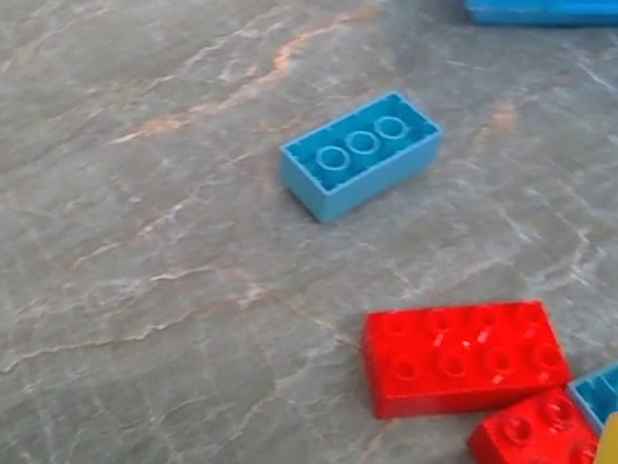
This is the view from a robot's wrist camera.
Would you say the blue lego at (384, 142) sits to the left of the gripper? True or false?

False.

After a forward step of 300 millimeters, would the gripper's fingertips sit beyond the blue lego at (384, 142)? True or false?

True.

